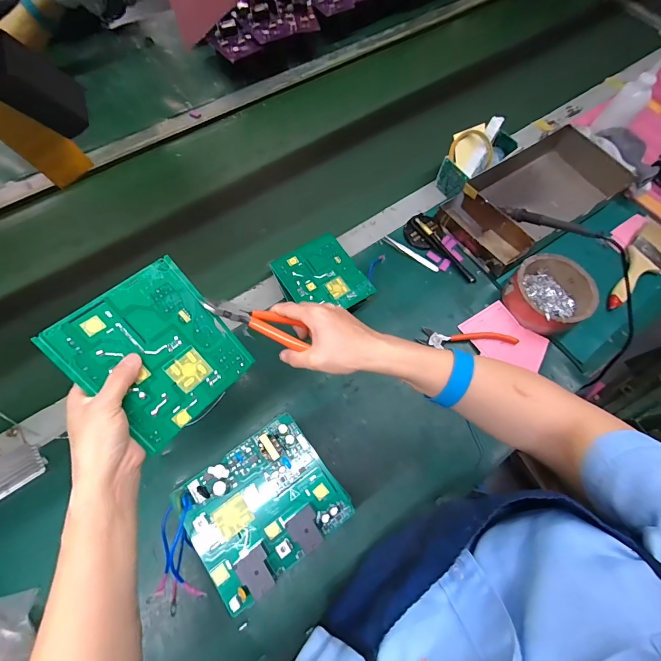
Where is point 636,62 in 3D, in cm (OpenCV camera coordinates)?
(68.0, -59.6, 78.7)

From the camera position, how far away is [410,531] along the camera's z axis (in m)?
0.329

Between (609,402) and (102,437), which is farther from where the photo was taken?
(609,402)

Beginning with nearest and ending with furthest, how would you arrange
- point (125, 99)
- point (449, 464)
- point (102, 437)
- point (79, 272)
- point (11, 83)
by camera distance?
point (11, 83) < point (102, 437) < point (449, 464) < point (79, 272) < point (125, 99)

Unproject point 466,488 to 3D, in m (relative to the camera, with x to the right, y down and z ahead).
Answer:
(0.181, 0.210, 0.471)

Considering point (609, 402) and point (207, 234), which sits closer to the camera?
point (207, 234)

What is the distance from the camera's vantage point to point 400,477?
47.7cm

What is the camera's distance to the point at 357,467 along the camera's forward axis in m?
0.482

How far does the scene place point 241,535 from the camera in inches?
12.44

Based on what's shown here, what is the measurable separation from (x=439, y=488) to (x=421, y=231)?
418 mm

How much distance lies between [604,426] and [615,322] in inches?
15.32

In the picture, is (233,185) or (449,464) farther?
(233,185)

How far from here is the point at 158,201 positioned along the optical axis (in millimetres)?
686

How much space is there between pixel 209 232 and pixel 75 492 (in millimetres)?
536

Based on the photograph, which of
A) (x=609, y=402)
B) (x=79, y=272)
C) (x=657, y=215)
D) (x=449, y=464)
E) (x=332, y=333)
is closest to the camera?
(x=332, y=333)

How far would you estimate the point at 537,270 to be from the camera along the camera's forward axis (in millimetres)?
600

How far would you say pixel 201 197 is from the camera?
694mm

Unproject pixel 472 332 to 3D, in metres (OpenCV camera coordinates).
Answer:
(0.222, 0.003, 0.555)

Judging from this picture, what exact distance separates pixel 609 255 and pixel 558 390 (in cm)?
45.9

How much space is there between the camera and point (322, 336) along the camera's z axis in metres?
0.329

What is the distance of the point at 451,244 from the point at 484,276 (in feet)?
0.257

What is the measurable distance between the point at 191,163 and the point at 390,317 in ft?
1.664

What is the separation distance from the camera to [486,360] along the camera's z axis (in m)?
0.332
